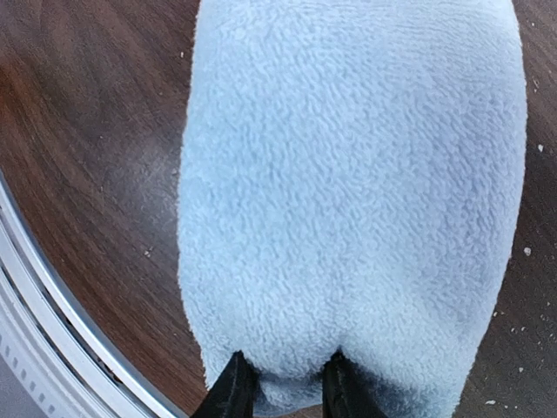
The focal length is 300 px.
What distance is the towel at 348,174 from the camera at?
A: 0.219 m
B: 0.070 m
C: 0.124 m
B
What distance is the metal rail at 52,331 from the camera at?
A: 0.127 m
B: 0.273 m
A
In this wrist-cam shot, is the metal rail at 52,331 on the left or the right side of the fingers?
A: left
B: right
A
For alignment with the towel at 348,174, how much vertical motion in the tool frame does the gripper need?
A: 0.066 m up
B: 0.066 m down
A
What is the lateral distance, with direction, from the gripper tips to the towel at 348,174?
0.014 m to the right
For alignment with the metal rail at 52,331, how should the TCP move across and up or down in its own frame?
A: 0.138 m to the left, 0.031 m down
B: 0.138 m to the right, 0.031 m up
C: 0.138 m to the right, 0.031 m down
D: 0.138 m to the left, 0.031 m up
A
